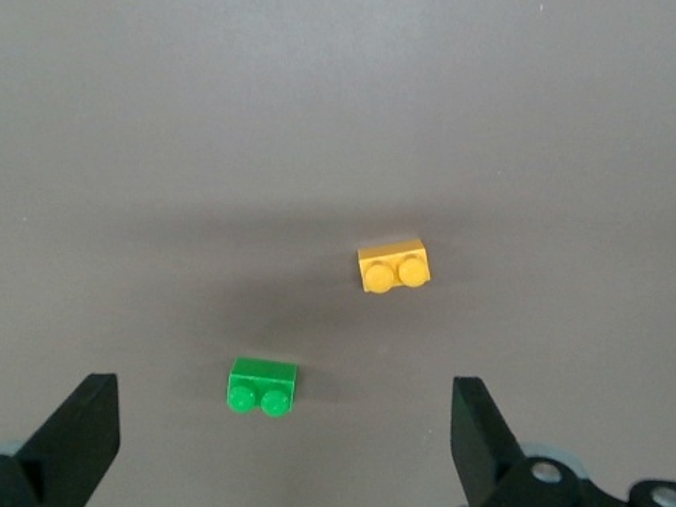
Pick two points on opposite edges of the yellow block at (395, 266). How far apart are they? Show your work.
Actual span ≈ 5.9 cm
Endpoints: (361, 272), (427, 261)
Span in the image = sqrt((427 - 361)^2 + (272 - 261)^2) = 67 px
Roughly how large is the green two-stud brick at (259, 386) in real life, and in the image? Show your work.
Actual span ≈ 6.1 cm
Endpoints: (230, 384), (293, 390)
Span in the image = sqrt((293 - 230)^2 + (390 - 384)^2) = 63 px
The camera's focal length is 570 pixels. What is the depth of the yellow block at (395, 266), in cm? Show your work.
Distance from the camera = focal length * actual span / span in the image = 570 * 5.9 / 67 = 50.2 cm
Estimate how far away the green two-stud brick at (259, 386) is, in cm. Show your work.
Distance from the camera = focal length * actual span / span in the image = 570 * 6.1 / 63 = 55.2 cm
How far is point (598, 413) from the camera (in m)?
0.577
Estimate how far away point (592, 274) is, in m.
0.556
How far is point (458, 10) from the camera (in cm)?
52.2
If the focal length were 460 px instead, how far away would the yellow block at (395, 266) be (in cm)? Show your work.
Distance from the camera = focal length * actual span / span in the image = 460 * 5.9 / 67 = 40.5 cm
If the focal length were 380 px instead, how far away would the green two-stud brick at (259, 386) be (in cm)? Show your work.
Distance from the camera = focal length * actual span / span in the image = 380 * 6.1 / 63 = 36.8 cm
